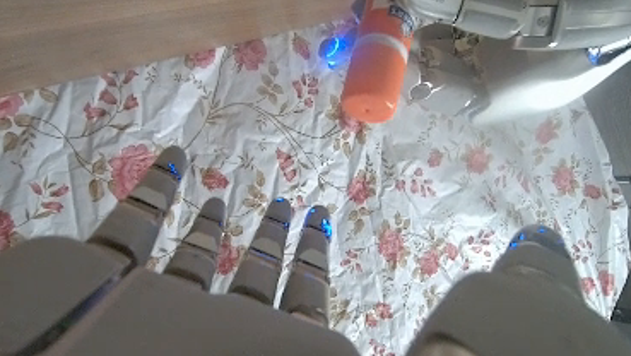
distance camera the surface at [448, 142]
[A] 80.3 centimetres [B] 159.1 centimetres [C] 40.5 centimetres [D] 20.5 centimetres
A
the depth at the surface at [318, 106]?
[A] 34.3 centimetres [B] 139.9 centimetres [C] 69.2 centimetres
C
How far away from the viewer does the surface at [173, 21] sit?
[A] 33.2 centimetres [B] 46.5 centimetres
B
